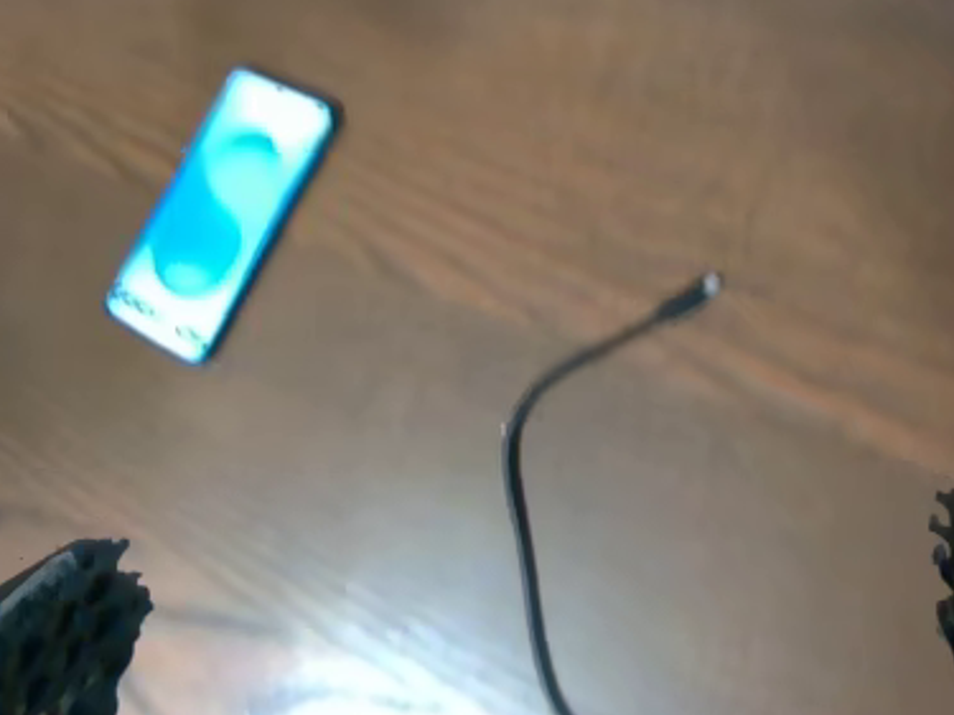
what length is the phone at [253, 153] 0.156 m or so.
